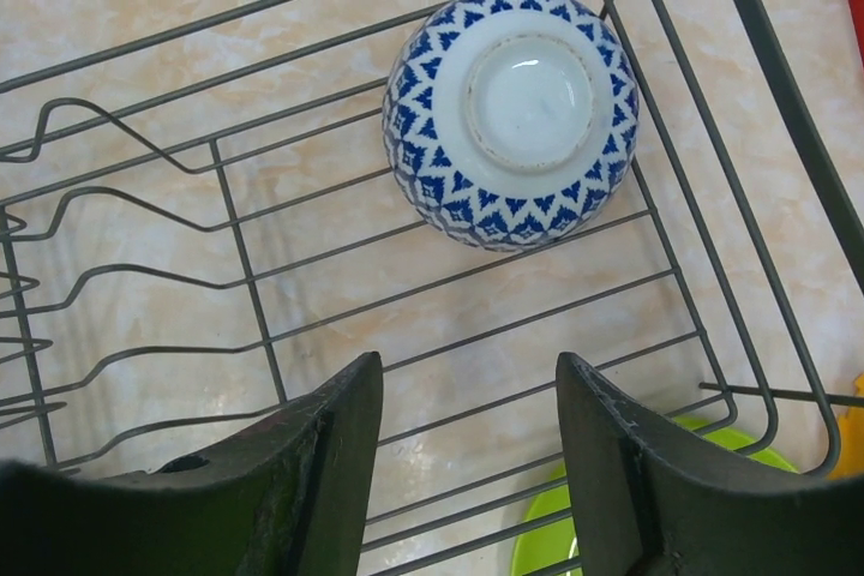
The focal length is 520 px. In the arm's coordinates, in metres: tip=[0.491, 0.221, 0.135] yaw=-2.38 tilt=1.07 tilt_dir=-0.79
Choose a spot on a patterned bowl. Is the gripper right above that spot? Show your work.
Patterned bowl: at (514, 105)
Where the gripper would land: (481, 378)
Error right in the image ~ 0.014 m
Error up in the image ~ 0.094 m
Image right, in the arm's axes = (cos(yaw), sin(yaw)) = (cos(-2.38), sin(-2.38)) = (-0.724, -0.690)
Image up, in the arm's axes = (-sin(yaw), cos(yaw)) = (0.690, -0.724)
Move = error right * image right + error up * image up = 0.014 * (-0.724, -0.690) + 0.094 * (0.690, -0.724) = (0.055, -0.078) m
Goal = tip + move = (0.491, 0.221) + (0.055, -0.078) = (0.546, 0.143) m
Distance to move = sqrt(0.055**2 + (-0.078)**2) = 0.095 m
Lined up (within 0.02 m)? 0.095 >= 0.02, so no
